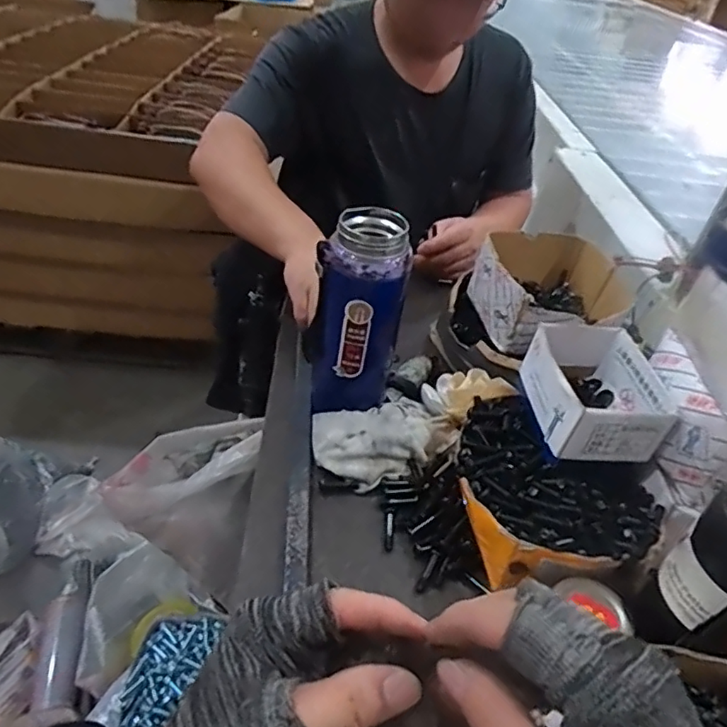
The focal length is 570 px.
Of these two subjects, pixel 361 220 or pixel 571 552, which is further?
pixel 361 220

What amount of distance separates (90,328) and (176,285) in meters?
0.257

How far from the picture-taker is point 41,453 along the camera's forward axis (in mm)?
1199

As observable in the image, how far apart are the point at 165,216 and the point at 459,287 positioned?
2.774 ft

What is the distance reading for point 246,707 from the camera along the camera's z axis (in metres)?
0.242

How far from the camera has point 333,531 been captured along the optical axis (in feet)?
1.658

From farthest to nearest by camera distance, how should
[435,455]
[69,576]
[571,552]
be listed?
1. [69,576]
2. [435,455]
3. [571,552]

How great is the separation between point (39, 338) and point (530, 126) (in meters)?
1.239

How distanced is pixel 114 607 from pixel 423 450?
727 mm

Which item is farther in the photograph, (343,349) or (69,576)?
(69,576)

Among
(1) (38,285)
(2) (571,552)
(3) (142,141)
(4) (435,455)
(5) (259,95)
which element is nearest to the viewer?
(2) (571,552)

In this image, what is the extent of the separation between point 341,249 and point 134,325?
45.19 inches

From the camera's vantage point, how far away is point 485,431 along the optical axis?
0.520 m

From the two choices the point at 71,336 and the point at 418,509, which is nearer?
the point at 418,509

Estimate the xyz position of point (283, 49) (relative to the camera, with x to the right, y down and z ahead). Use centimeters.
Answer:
(-12.5, -49.2, 89.1)

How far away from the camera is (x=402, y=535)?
50.6 centimetres

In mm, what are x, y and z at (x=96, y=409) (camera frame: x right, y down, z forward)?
(-666, 114, 1402)

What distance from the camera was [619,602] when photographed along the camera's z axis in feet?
1.391

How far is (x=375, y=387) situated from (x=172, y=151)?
92.0 centimetres

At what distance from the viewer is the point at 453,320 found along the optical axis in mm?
666

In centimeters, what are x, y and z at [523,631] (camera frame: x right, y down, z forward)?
(6.0, 10.1, 21.2)

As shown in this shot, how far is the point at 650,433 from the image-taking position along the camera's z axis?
0.456 meters

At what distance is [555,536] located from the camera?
0.434m
